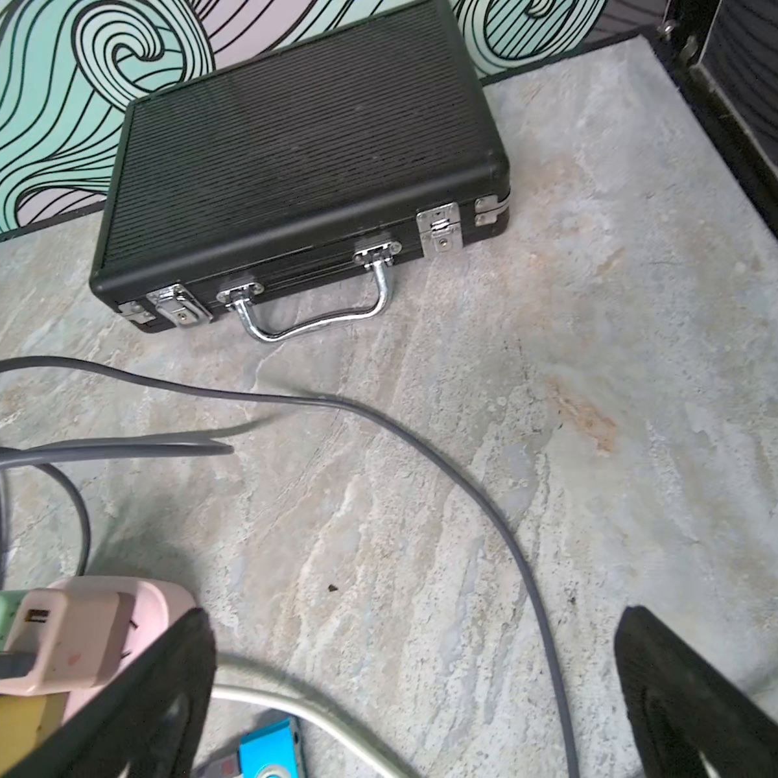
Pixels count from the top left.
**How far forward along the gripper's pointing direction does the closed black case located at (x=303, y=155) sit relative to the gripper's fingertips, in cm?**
About 29.2 centimeters.

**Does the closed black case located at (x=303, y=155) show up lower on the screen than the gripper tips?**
No.

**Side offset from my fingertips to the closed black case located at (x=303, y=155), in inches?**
Left: 3.1 inches.

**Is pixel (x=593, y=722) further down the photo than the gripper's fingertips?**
Yes.

